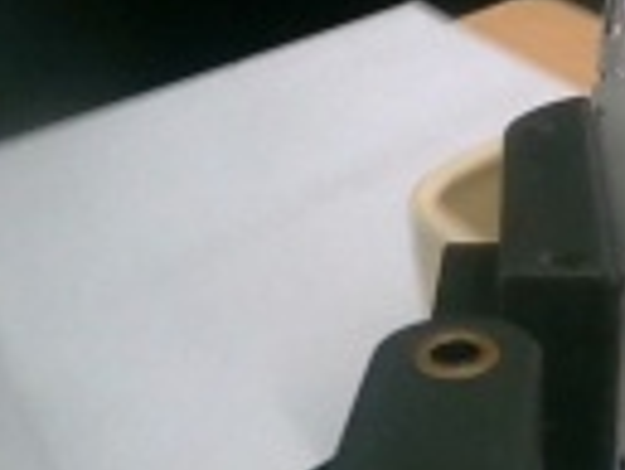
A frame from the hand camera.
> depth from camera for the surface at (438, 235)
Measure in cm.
27 cm
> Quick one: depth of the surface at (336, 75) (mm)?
590 mm
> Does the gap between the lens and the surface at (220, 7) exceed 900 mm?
yes
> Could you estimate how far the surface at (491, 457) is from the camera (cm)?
6 cm
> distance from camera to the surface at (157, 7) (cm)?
110 cm
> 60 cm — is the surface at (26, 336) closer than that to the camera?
yes
